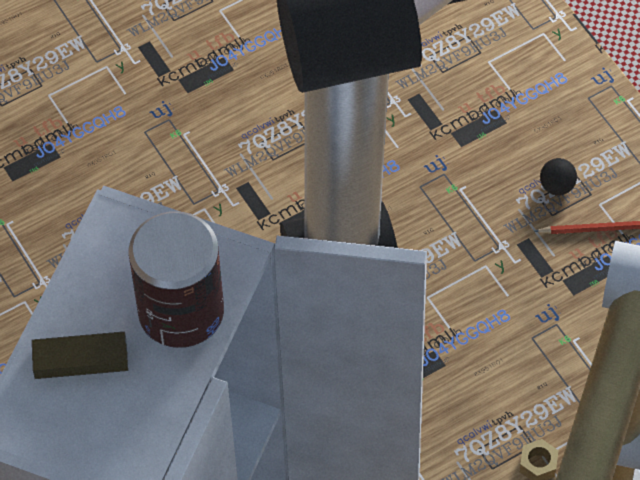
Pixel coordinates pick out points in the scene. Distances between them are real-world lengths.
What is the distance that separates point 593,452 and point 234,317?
348mm

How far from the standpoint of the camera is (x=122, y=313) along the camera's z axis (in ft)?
7.453

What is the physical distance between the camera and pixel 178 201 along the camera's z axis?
3.039 metres

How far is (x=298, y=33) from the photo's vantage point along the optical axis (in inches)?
91.43

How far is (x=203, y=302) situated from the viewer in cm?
219.8

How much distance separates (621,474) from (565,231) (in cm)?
37.2

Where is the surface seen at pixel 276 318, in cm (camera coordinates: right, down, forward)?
(-4.0, 7.1, 240.7)

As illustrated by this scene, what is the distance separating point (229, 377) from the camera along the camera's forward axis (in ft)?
8.332

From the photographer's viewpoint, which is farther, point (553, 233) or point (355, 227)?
point (553, 233)

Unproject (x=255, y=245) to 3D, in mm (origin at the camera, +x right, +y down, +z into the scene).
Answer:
(-56, 5, 2304)

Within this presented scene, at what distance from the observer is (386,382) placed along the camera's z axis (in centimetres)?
248.8

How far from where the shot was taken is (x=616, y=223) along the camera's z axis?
3.002 meters

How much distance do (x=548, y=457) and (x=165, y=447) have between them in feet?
2.473

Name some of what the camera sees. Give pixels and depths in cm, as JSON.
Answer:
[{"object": "can", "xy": [177, 279], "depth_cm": 216.1}, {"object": "block", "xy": [79, 355], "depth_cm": 223.3}]

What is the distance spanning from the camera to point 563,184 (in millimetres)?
3003

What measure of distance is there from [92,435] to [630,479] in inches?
29.73

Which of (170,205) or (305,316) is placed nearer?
(305,316)

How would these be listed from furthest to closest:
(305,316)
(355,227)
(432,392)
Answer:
(432,392) > (355,227) > (305,316)
